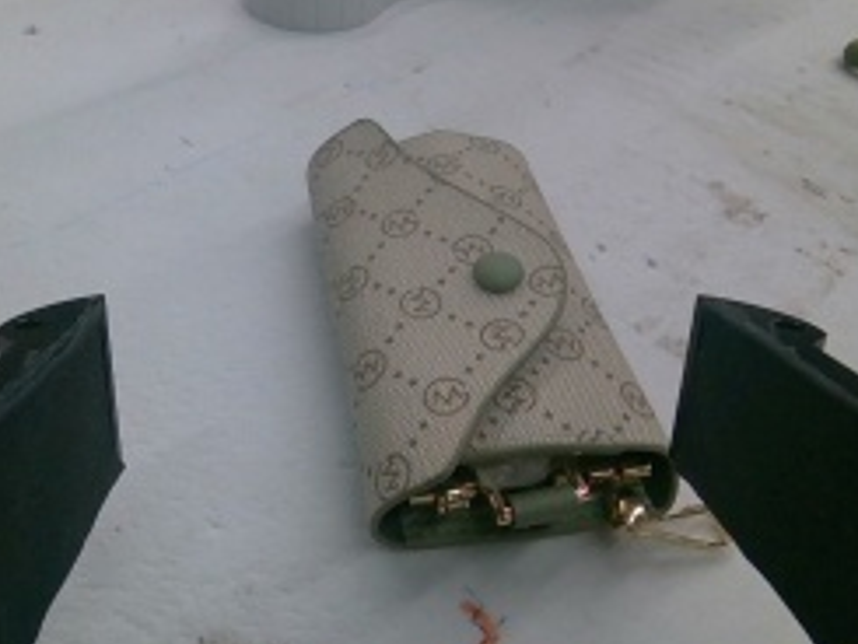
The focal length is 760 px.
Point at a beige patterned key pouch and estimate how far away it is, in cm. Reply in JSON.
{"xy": [506, 428], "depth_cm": 14.0}
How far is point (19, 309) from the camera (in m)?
0.189
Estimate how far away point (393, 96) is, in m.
0.269
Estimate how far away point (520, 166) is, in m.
0.202
